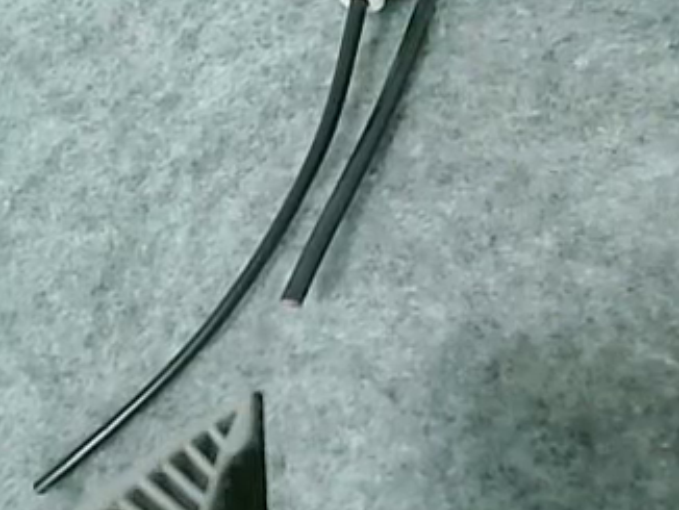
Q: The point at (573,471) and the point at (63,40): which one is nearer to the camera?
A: point at (573,471)
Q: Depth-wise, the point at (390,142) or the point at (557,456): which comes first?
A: point at (557,456)
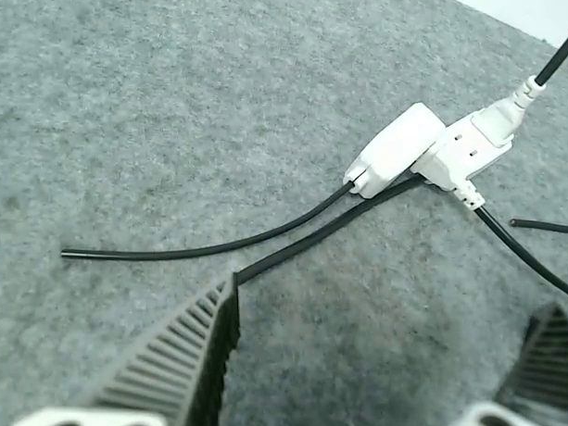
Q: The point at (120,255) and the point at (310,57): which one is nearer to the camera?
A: point at (120,255)
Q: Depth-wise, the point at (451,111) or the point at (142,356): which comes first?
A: point at (142,356)
